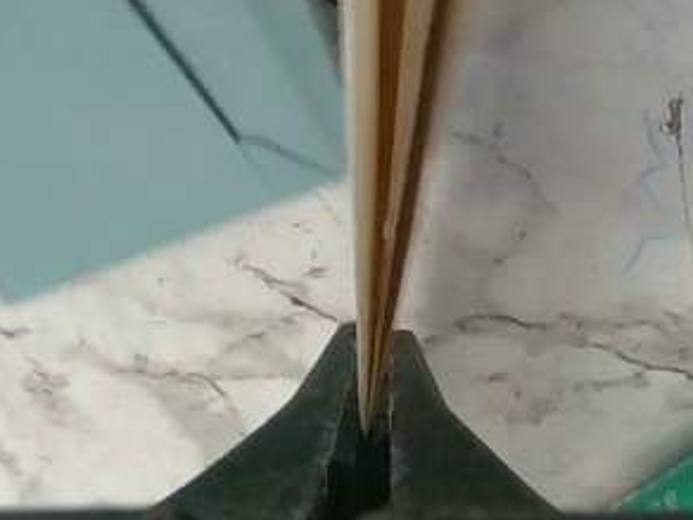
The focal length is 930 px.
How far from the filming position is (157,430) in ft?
0.817

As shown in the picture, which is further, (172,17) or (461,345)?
(461,345)

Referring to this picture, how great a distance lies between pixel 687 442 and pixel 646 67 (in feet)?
0.271

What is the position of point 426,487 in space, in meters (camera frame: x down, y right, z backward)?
(0.021, 0.007, -0.085)

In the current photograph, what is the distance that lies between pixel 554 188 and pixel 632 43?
3.1 cm

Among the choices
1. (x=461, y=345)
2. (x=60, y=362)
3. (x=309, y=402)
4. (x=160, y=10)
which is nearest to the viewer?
(x=309, y=402)

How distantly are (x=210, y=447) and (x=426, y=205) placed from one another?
100mm

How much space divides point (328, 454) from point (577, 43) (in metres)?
0.092

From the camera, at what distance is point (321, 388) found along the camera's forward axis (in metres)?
0.117

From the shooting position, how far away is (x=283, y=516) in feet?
0.257

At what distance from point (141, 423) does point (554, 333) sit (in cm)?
11.7

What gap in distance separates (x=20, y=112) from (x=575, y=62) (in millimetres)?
113

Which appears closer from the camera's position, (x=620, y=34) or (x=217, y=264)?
(x=620, y=34)

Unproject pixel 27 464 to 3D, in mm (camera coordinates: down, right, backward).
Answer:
(59, -92, -278)

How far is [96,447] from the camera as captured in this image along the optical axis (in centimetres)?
26.2

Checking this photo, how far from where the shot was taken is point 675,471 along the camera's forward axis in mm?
186

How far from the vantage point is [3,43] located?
190 mm

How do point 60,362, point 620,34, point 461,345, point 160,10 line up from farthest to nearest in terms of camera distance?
point 60,362 > point 461,345 > point 160,10 > point 620,34

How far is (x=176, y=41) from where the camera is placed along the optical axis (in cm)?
17.8

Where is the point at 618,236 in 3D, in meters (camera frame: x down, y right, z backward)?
(-0.004, 0.051, -0.171)

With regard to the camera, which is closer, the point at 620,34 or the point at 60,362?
the point at 620,34

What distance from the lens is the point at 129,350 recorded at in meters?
0.237

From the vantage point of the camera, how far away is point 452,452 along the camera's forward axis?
0.094 meters
